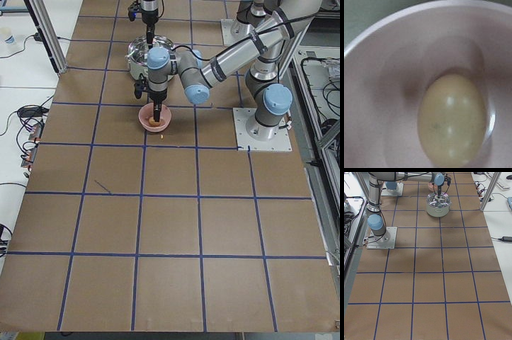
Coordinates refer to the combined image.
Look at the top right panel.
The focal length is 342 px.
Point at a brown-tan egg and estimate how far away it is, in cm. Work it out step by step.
Position in the image: (451, 120)
Endpoints: (417, 121), (485, 121)
Apparent span = 485 − 417 = 68 px
Actual span ≈ 4.1 cm
Distance from the camera = focal length × actual span ÷ apparent span = 342 × 4.1 ÷ 68 = 20.6 cm
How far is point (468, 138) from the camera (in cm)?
19.9
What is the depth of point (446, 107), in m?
0.200
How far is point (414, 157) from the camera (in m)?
0.221
